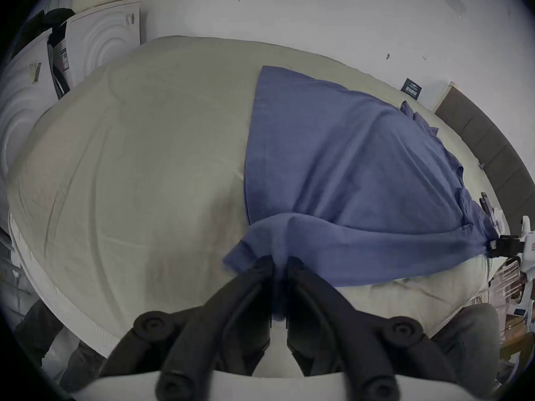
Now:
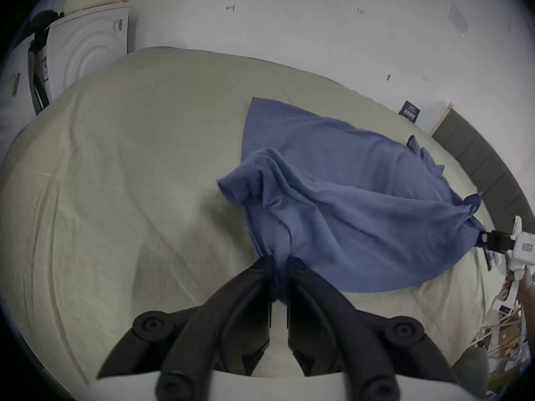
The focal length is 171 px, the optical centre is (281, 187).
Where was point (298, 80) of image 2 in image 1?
[300, 58]
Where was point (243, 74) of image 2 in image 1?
[252, 53]
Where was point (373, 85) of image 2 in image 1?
[373, 63]
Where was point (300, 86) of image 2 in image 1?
[302, 61]
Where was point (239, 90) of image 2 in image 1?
[250, 63]
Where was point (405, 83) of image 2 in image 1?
[404, 61]
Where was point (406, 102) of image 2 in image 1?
[408, 80]
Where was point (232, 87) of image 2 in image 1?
[244, 61]
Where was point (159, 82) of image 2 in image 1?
[183, 59]
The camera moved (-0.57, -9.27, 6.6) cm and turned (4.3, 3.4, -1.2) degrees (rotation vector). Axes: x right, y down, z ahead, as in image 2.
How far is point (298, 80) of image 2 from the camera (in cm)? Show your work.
Same point in image 1: (300, 58)
Lens distortion: too large to triangulate
Depth by eye: about 53.2 cm
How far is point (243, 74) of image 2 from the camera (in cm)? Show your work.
Same point in image 1: (252, 53)
Lens distortion: too large to triangulate
Depth by eye: about 42.0 cm
